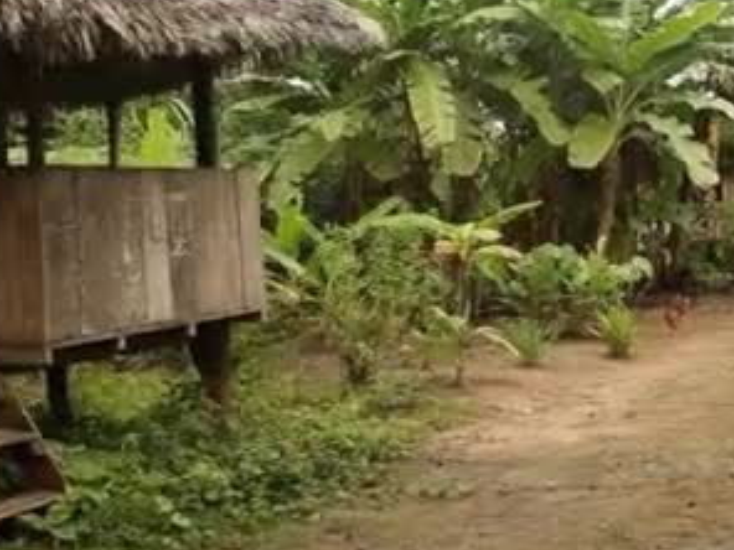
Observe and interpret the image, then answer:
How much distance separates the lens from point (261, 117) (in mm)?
16129

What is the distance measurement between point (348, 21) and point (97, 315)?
8.60ft

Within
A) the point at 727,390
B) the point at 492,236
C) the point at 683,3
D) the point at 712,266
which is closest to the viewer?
the point at 727,390

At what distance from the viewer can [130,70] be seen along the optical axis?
28.1ft

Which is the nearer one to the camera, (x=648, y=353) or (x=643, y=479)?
(x=643, y=479)

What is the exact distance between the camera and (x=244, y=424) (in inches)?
324

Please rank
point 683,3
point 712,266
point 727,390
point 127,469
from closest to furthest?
1. point 127,469
2. point 727,390
3. point 683,3
4. point 712,266

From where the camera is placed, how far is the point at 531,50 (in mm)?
14423

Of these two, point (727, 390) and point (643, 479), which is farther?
point (727, 390)

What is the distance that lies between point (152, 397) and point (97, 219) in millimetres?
2768

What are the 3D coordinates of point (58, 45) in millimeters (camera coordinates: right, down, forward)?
(-1465, -1100, 6080)

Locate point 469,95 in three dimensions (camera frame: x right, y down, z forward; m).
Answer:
(1.19, -2.07, 14.06)

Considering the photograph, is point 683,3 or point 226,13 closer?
point 226,13

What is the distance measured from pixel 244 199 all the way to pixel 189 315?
100cm

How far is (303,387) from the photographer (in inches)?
394

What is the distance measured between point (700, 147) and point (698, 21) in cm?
189

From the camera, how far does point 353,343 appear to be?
988 centimetres

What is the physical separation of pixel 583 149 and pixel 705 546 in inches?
345

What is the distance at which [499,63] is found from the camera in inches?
553

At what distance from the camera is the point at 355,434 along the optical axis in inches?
312

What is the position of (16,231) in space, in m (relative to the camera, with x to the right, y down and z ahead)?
(-1.83, -0.23, 6.70)

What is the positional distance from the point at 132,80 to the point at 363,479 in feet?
11.8

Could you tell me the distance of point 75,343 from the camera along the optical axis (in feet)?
22.7
